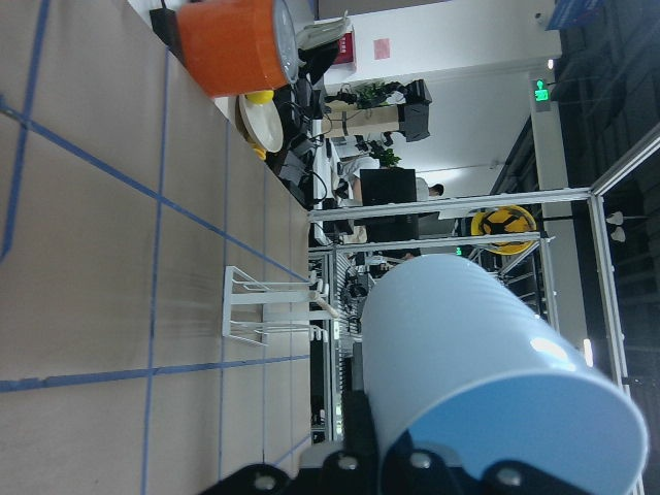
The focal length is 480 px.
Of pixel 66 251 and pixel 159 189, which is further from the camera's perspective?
pixel 159 189

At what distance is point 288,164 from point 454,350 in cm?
131.8

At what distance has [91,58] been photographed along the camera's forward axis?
548mm

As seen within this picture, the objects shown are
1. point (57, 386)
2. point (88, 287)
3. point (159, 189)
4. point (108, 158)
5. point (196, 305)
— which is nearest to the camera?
point (57, 386)

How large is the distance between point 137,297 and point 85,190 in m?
0.15

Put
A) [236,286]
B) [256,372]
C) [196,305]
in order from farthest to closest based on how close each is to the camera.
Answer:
[256,372] > [236,286] > [196,305]

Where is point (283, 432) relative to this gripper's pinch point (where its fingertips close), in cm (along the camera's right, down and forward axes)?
(-13.7, 40.2, 103.8)

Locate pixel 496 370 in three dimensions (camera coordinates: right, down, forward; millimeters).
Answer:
(41, 30, 120)

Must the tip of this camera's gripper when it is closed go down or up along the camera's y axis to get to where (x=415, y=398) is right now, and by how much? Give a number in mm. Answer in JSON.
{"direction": "up", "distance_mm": 19}

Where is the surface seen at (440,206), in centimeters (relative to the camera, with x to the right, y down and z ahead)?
(36.0, -14.2, 159.4)

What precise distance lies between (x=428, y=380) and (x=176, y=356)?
639 mm

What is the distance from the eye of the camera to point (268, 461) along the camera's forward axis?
42.31 inches

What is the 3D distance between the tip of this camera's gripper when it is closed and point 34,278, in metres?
0.41

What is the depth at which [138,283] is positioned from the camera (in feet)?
2.02

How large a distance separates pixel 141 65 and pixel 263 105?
57.4 cm

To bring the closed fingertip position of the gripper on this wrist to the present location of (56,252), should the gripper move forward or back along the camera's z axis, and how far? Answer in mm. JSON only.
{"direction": "forward", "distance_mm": 315}

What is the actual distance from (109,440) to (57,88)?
15.20 inches

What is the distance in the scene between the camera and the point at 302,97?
147.0 centimetres

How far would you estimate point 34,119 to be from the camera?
0.46m

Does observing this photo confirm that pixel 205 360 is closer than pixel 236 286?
Yes

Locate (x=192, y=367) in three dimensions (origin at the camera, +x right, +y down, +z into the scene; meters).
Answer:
(-0.219, 0.184, 0.746)

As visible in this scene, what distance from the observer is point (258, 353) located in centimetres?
105.1

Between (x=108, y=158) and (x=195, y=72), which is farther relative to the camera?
(x=195, y=72)

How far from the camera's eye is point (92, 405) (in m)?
0.51

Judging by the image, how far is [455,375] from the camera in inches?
4.85

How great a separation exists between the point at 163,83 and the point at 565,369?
0.72 metres

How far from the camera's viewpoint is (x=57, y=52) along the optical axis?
0.49m
